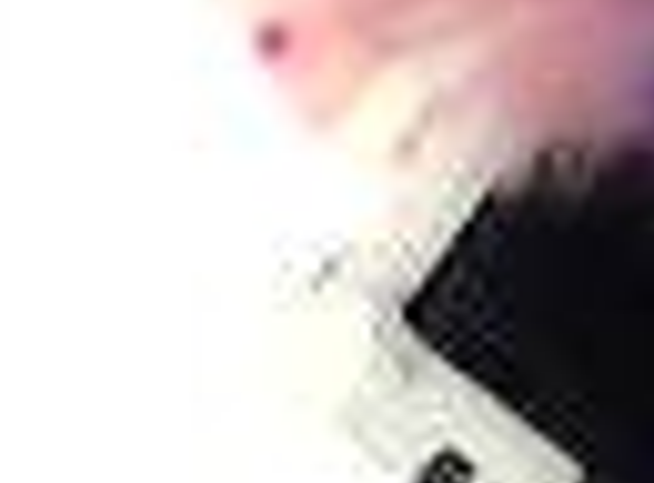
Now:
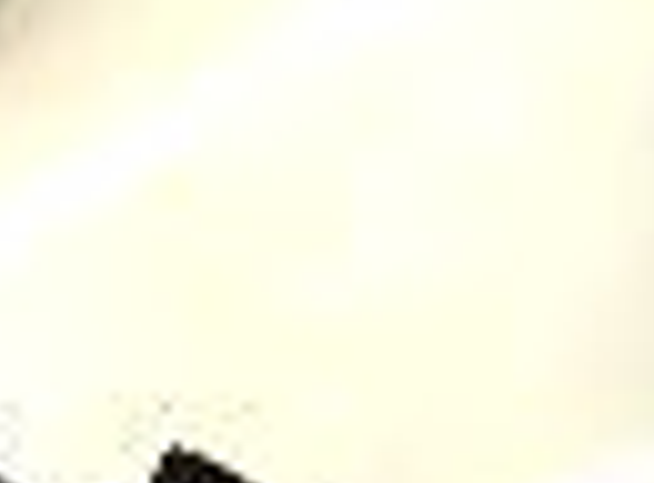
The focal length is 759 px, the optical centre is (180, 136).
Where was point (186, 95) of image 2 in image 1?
[61, 282]
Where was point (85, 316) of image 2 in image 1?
out of view
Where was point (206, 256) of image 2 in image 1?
out of view
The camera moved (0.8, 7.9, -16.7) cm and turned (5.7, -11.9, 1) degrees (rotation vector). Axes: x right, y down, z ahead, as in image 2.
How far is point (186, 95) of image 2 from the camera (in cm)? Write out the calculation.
Match in image 1: (61, 282)
Lens distortion: small
Without the rotation = (61, 282) rotated by (-5.7, 11.9, -1) degrees = (222, 361)
Shift in y = 361 - 95 = 266 px
Pixels from centre = 361 - 136 = 225 px
Depth = (focal length × move down - pixels from centre × move ahead) / shift = (759 × 7.9 - 225 × (-16.7)) / 266 = (5996.1 - (-3757.5)) / 266 = 9753.6 / 266 = 36.7 cm
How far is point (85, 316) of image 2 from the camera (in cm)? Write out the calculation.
Match in image 1: out of view, so can't triangulate
Depth ≈ 42.1 cm
